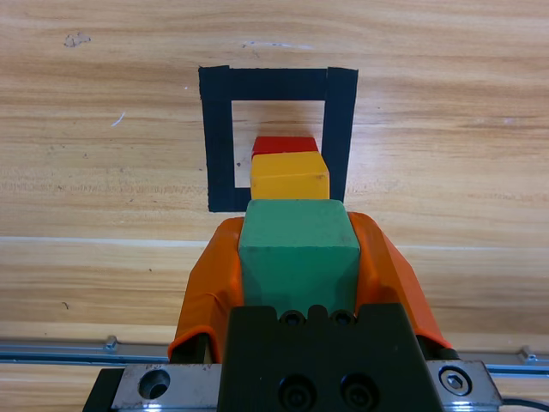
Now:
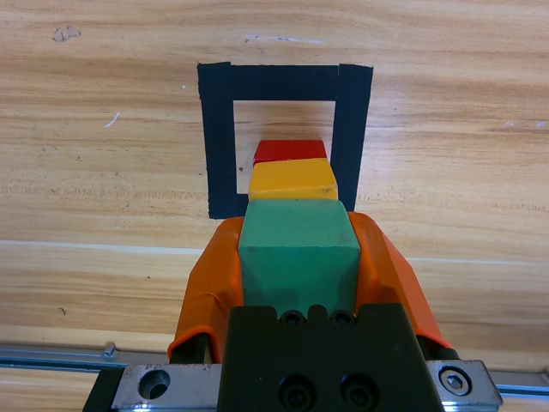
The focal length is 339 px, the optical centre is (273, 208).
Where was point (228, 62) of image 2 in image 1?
[227, 65]
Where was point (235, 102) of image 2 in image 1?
[233, 102]
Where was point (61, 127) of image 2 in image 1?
[69, 126]
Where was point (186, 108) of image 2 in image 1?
[188, 108]
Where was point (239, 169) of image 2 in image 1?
[237, 164]
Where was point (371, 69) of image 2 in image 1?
[356, 71]
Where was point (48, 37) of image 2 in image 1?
[60, 43]
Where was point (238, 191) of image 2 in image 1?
[236, 185]
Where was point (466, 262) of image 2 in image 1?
[447, 249]
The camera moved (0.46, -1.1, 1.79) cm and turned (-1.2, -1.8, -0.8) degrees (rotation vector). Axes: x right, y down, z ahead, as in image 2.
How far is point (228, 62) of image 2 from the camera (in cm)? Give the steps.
Same point in image 1: (227, 65)
Lens distortion: small
Corrected for the turn = (227, 65) rotated by (1.2, 1.8, 0.8) degrees = (239, 57)
Disparity in x = 239 - 228 = 11 px
Pixels from centre = 239 - 273 = -34 px
Depth = (focal length * move right - pixels from centre * move ahead) / disparity = (339 * 0.46 - (-34) * 1.79) / 11 = (155.94 - (-60.86)) / 11 = 216.8 / 11 = 19.7 cm
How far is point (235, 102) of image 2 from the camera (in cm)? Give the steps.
Same point in image 1: (233, 102)
Lens distortion: small
Corrected for the turn = (233, 102) rotated by (1.2, 1.8, 0.8) degrees = (245, 94)
Disparity in x = 245 - 235 = 10 px
Pixels from centre = 245 - 273 = -28 px
Depth = (focal length * move right - pixels from centre * move ahead) / disparity = (339 * 0.46 - (-28) * 1.79) / 10 = (155.94 - (-50.12)) / 10 = 206.06 / 10 = 20.6 cm
